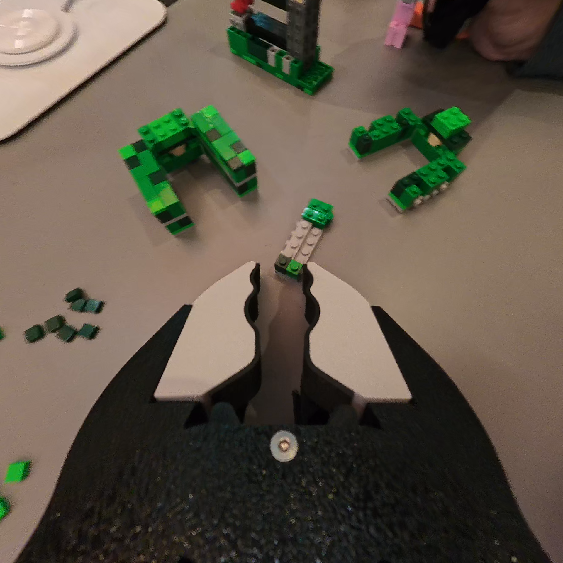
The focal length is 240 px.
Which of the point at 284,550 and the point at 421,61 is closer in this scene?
the point at 284,550

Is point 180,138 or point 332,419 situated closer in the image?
point 332,419

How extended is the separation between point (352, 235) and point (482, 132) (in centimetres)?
14.6

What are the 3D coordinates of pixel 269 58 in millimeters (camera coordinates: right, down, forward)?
(-11, -193, 204)

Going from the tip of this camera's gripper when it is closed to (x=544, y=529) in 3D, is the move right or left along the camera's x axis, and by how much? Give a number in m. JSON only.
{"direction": "right", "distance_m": 0.123}

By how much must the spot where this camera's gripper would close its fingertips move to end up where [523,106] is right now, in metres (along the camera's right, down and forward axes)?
(0.203, -0.138, 0.054)

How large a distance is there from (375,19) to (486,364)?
1.083 ft

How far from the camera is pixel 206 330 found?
0.270ft

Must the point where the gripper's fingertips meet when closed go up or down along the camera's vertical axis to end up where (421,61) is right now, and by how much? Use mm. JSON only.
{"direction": "up", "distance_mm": 194}

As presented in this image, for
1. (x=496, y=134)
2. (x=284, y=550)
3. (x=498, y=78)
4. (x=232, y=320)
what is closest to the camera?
(x=284, y=550)

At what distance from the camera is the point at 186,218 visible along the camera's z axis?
0.152 meters

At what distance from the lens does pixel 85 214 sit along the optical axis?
169mm

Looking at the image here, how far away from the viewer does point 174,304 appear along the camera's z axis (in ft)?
0.486

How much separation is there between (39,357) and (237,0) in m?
0.304

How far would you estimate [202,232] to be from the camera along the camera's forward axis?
0.538 feet

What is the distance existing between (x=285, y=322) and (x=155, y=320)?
0.080 m

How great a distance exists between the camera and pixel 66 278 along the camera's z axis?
0.504ft

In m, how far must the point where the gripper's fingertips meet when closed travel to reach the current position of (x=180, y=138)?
0.110

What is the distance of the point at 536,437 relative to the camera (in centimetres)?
12.3

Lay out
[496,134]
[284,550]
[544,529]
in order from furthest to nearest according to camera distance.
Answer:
1. [496,134]
2. [544,529]
3. [284,550]

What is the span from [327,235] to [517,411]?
0.144 meters

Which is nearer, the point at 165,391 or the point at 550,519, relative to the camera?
the point at 165,391

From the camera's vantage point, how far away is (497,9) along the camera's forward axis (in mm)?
176

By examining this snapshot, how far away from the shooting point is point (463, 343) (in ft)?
0.456

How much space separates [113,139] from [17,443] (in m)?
0.211

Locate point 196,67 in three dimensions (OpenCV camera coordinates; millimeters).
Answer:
(-79, -199, 219)

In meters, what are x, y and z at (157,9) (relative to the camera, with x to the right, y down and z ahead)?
(-0.126, -0.277, 0.241)
